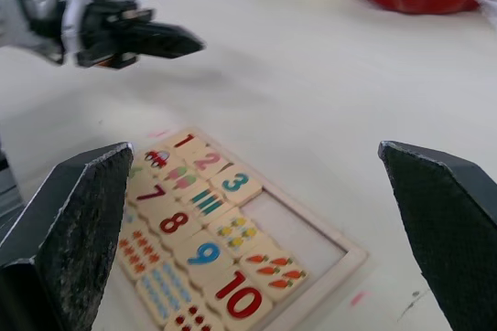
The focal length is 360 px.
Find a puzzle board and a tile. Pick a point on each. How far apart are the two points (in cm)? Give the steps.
Puzzle board: at (226, 261), depth ≈ 22.1 cm
Tile: at (199, 254), depth ≈ 22.8 cm
Offset across the image ≈ 1.7 cm
Depth offset = 22.8 − 22.1 = 0.7 cm
Distance = √(offset across the image² + depth offset²) = √(1.7² + 0.7²) = 1.8 cm
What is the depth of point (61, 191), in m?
0.07
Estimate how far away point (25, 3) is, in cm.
32.9
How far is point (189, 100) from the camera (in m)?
0.39
